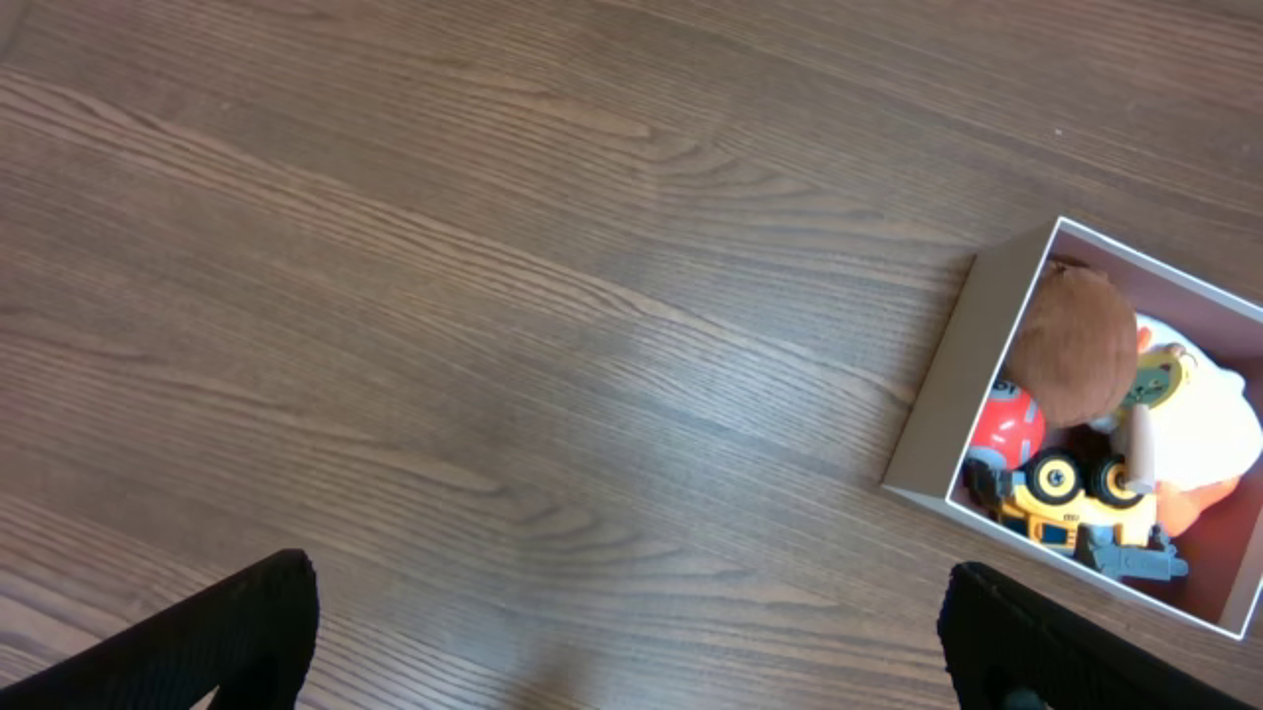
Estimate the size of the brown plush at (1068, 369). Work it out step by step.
True size ≈ 9.6 cm
Opposite edges: (1047, 420), (1108, 279)
Size in the image = √((1108 - 1047)² + (420 - 279)²) = 154 px
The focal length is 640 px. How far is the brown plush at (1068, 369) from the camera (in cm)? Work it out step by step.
Depth = focal length × true size / size in the image = 640 × 9.6 / 154 = 39.9 cm
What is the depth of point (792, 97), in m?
0.486
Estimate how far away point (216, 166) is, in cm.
46.3
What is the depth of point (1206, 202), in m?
0.491
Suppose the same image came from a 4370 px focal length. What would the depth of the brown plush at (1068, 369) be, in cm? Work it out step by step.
Depth = focal length × true size / size in the image = 4370 × 9.6 / 154 = 272.4 cm
